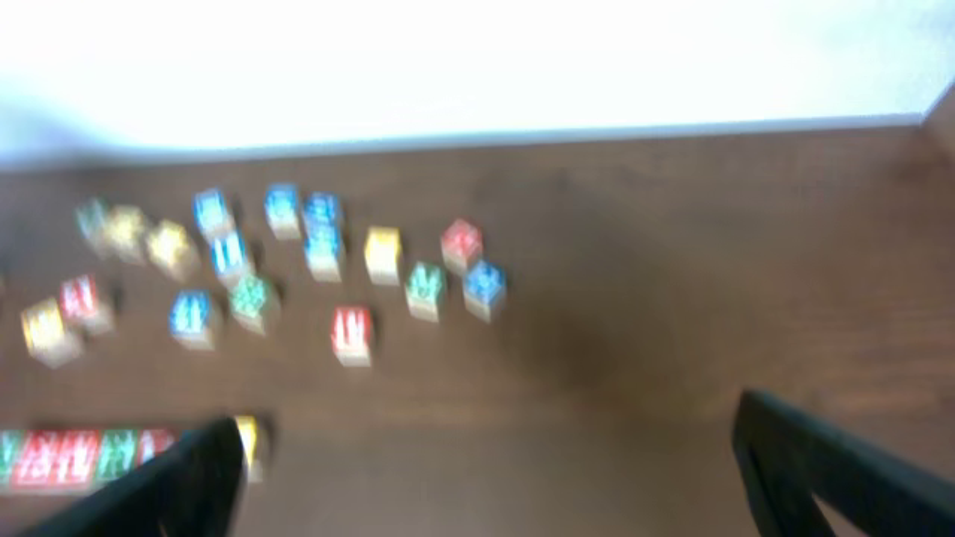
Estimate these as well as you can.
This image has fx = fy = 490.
Along the line the hand is pointing, how far ahead of the fingertips does the blue block at x=485, y=282 lie? Answer: 12.9 in
how far left-right is the blue block at x=485, y=282 relative to the hand Answer: right: 0.4 in
